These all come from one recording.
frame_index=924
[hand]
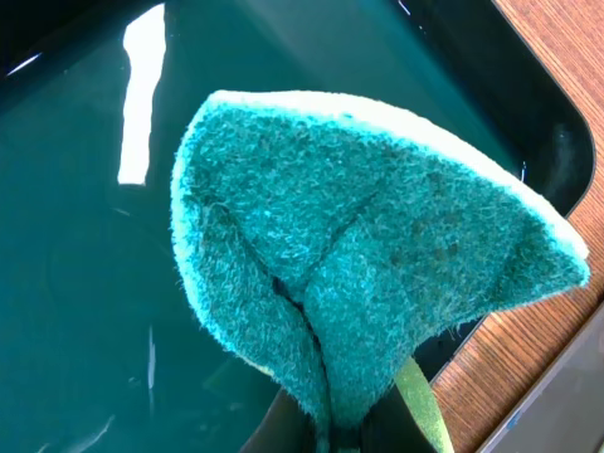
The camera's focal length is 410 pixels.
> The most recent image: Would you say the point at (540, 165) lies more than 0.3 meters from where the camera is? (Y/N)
N
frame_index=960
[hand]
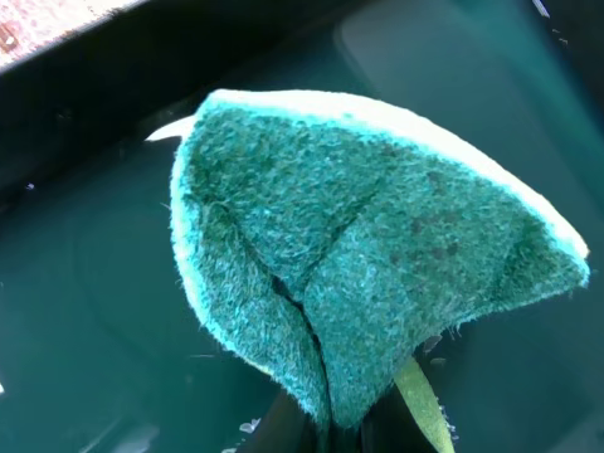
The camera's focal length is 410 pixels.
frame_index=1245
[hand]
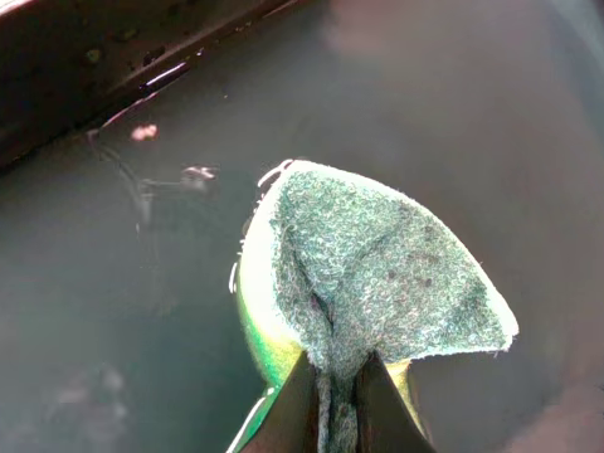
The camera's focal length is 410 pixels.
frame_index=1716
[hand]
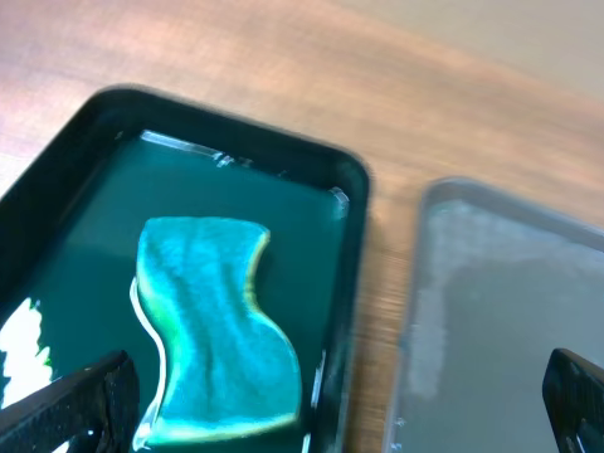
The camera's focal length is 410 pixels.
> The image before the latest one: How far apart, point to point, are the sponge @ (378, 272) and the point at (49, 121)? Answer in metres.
0.079
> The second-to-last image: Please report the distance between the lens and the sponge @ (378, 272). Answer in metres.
0.090
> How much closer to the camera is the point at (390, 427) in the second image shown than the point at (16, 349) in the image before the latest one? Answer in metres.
0.040
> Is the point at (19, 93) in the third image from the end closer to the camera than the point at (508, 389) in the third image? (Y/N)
Y
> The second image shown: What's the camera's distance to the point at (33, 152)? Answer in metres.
0.103
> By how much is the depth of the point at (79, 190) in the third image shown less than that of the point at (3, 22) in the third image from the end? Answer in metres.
0.024
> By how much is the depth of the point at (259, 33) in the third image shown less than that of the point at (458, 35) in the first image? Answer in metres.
0.073
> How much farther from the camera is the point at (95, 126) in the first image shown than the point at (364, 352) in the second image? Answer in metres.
0.092
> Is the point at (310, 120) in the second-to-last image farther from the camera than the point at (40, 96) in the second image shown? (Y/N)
Y
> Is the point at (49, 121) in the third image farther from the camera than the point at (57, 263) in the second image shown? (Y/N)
N
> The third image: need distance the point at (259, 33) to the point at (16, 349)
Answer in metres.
0.096
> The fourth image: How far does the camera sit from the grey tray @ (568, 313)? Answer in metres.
0.287
